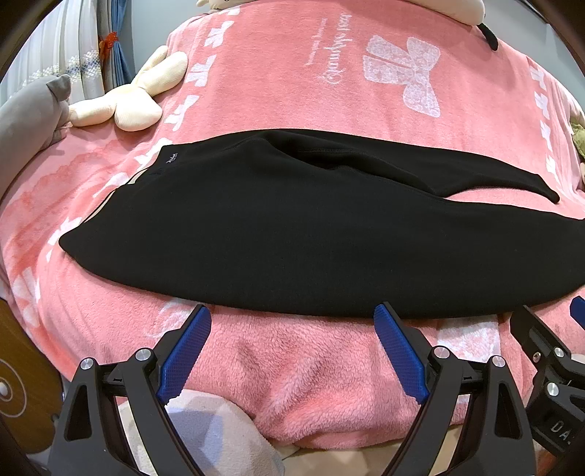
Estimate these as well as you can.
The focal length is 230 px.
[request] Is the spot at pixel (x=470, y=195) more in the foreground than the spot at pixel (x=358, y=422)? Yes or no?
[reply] no
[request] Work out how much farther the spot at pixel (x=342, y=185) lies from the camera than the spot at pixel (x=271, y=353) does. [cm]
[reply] around 10.1 centimeters
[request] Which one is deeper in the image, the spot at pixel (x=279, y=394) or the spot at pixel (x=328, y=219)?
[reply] the spot at pixel (x=328, y=219)
